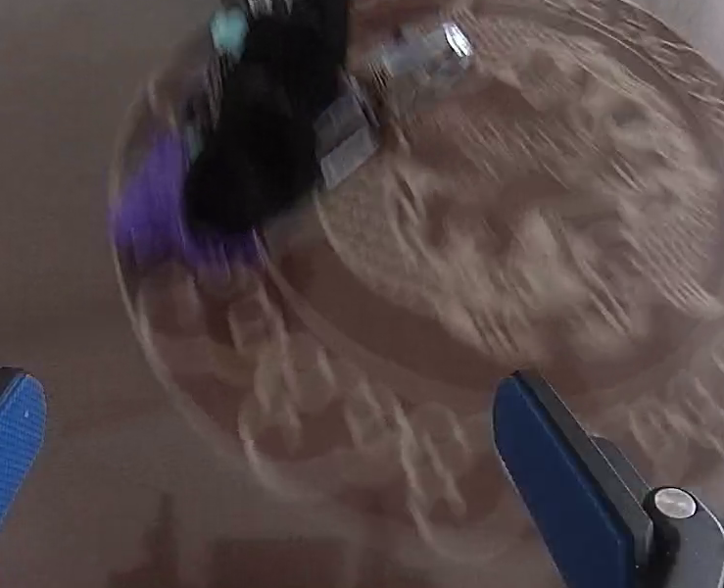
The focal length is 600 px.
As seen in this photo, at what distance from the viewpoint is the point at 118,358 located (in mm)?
218

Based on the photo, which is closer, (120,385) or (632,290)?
(120,385)

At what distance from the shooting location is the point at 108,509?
19.3cm

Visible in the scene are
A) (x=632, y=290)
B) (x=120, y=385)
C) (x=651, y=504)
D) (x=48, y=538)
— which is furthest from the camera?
(x=632, y=290)

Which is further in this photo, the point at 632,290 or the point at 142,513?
the point at 632,290

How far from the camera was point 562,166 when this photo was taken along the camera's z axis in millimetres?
286

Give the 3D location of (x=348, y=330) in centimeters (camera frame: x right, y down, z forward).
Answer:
(-0.5, 1.4, 23.5)

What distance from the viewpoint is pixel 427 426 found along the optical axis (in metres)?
0.222

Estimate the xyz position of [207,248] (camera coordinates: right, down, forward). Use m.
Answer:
(-0.060, -0.017, 0.228)

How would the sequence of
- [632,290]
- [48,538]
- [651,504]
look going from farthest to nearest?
[632,290] → [48,538] → [651,504]

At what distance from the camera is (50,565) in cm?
17.9

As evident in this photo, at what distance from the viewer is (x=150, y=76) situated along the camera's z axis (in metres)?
0.282

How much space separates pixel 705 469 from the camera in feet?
0.736

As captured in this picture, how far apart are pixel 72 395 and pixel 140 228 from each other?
0.072m

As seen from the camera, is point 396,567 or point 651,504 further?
point 396,567

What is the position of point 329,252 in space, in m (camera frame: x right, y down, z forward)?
(-0.013, -0.017, 0.249)

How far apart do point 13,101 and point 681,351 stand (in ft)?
1.154

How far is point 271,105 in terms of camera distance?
209 millimetres

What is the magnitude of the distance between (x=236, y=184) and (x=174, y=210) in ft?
0.111

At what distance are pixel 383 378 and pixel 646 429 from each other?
0.377 feet

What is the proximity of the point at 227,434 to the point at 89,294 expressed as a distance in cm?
8.1

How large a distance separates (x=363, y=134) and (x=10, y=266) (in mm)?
169

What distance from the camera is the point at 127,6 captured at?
1.006ft
